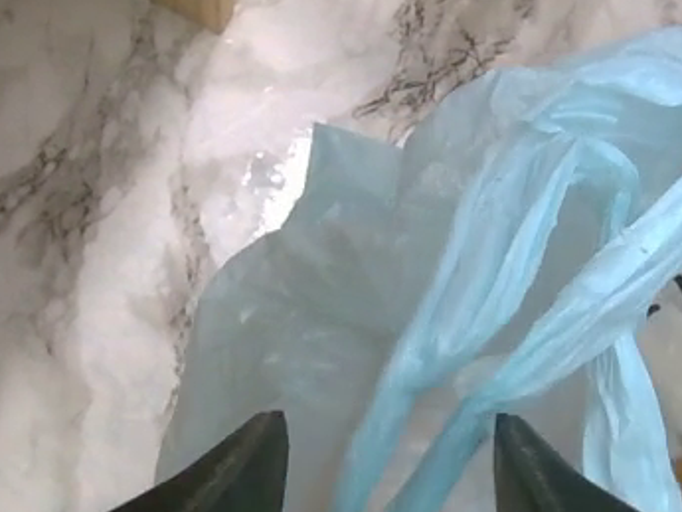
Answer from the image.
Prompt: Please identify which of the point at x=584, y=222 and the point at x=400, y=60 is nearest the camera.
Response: The point at x=584, y=222

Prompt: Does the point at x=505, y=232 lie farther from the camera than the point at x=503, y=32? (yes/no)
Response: No

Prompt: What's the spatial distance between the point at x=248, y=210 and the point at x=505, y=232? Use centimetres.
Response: 22.4 cm

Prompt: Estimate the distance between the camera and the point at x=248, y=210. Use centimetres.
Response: 37.1 cm

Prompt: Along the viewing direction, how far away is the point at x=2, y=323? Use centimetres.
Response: 34.3 cm

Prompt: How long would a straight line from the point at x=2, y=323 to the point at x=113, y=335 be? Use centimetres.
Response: 4.5 cm

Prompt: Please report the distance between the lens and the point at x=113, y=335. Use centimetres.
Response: 34.8 cm

